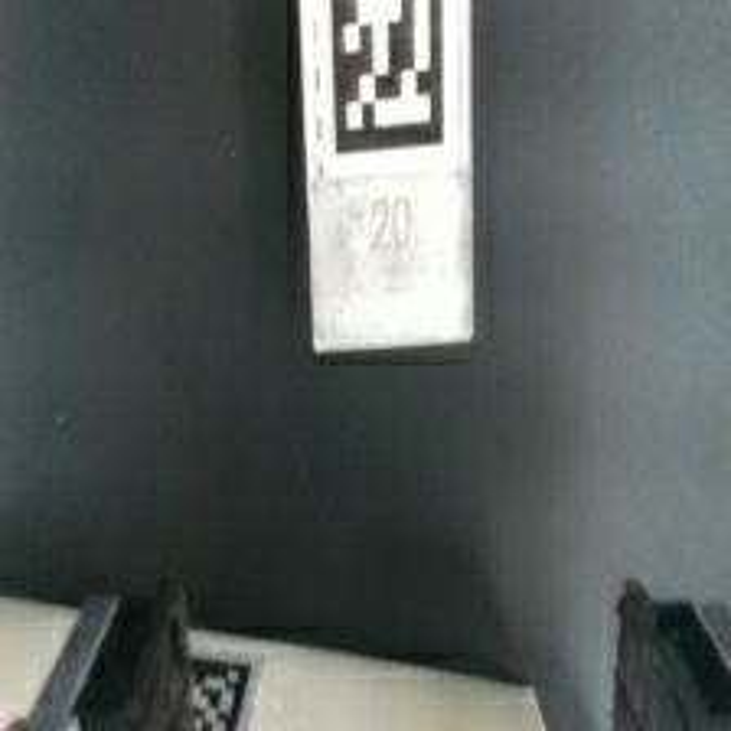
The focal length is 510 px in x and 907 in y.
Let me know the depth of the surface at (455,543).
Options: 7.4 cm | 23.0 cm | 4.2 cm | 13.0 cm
13.0 cm

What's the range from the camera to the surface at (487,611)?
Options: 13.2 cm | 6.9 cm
13.2 cm

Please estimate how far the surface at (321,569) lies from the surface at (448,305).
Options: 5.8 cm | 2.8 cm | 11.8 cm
5.8 cm

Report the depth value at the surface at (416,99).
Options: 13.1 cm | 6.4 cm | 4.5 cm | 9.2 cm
9.2 cm

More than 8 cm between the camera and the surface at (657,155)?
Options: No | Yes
Yes

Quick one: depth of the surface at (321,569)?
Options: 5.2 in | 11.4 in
5.2 in

